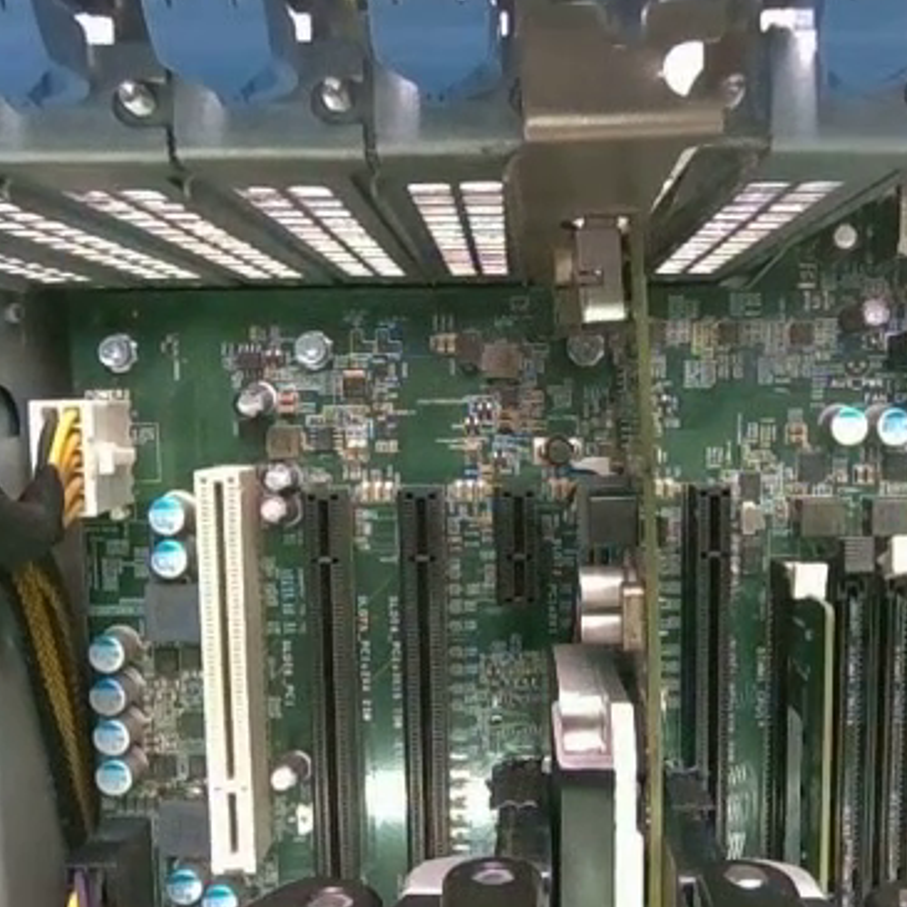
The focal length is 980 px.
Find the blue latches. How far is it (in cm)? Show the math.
Location: (431, 1)
Endpoints: (368, 12), (497, 0)
Size in the image = √((497 − 368)² + (12 − 0)²) = 130 px
Physical size ≈ 1.2 cm
Distance = focal length × physical size ÷ size in the image = 980 × 1.2 ÷ 130 = 9.0 cm
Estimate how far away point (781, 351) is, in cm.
21.2
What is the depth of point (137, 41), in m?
0.10
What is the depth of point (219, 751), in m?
0.20
